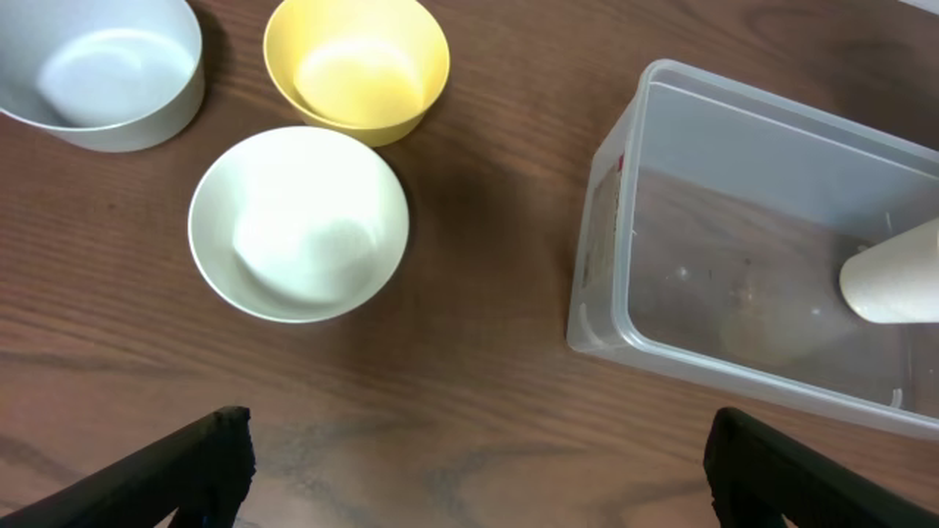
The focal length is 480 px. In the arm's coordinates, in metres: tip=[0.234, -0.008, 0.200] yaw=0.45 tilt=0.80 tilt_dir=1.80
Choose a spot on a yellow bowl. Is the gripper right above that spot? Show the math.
Yellow bowl: at (357, 53)
Where the gripper would land: (394, 426)
Offset right in the picture ~ -0.044 m
Offset up in the picture ~ 0.267 m
Picture right, in the arm's axes = (cos(yaw), sin(yaw)) = (cos(0.45), sin(0.45)) = (0.900, 0.435)
Picture up, in the arm's axes = (-sin(yaw), cos(yaw)) = (-0.435, 0.900)
Move = offset right * picture right + offset up * picture up = -0.044 * (0.900, 0.435) + 0.267 * (-0.435, 0.900) = (-0.156, 0.221) m
Goal = tip + move = (0.234, -0.008) + (-0.156, 0.221) = (0.078, 0.213) m
Length of the move = sqrt((-0.156)**2 + 0.221**2) = 0.271 m
Lined up (within 0.02 m)? 0.271 >= 0.02, so no
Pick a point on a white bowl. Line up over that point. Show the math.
White bowl: at (298, 210)
Where the gripper would land: (394, 426)
Offset right in the picture ~ -0.071 m
Offset up in the picture ~ 0.133 m
Picture right, in the arm's axes = (cos(yaw), sin(yaw)) = (cos(0.45), sin(0.45)) = (0.900, 0.435)
Picture up, in the arm's axes = (-sin(yaw), cos(yaw)) = (-0.435, 0.900)
Move = offset right * picture right + offset up * picture up = -0.071 * (0.900, 0.435) + 0.133 * (-0.435, 0.900) = (-0.122, 0.089) m
Goal = tip + move = (0.234, -0.008) + (-0.122, 0.089) = (0.112, 0.081) m
Length of the move = sqrt((-0.122)**2 + 0.089**2) = 0.151 m
Lined up to begin with (within 0.02 m)? 0.151 >= 0.02, so no
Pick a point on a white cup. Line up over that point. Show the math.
White cup: at (891, 272)
Where the gripper would land: (394, 426)
Offset right in the picture ~ 0.337 m
Offset up in the picture ~ 0.105 m
Picture right, in the arm's axes = (cos(yaw), sin(yaw)) = (cos(0.45), sin(0.45)) = (0.900, 0.435)
Picture up, in the arm's axes = (-sin(yaw), cos(yaw)) = (-0.435, 0.900)
Move = offset right * picture right + offset up * picture up = 0.337 * (0.900, 0.435) + 0.105 * (-0.435, 0.900) = (0.258, 0.241) m
Goal = tip + move = (0.234, -0.008) + (0.258, 0.241) = (0.492, 0.233) m
Length of the move = sqrt(0.258**2 + 0.241**2) = 0.353 m
Lined up to begin with (within 0.02 m)? 0.353 >= 0.02, so no
